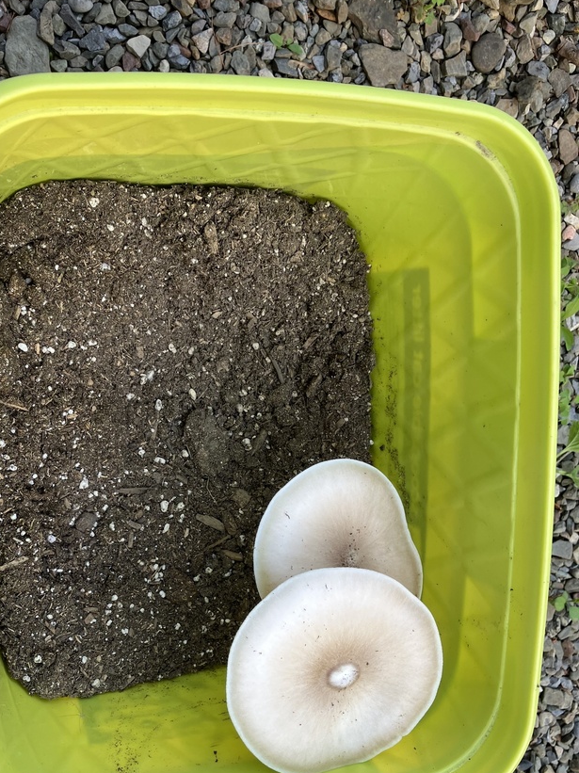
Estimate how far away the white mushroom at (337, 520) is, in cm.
36.4
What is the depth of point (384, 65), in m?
0.437
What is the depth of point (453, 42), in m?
0.444
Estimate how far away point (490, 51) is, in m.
0.447
